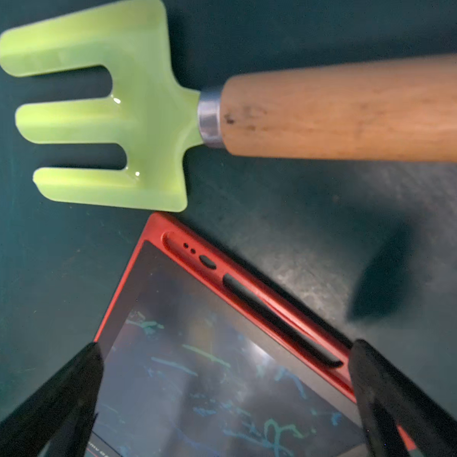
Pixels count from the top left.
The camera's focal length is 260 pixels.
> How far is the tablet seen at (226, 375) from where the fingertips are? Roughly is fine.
2 inches
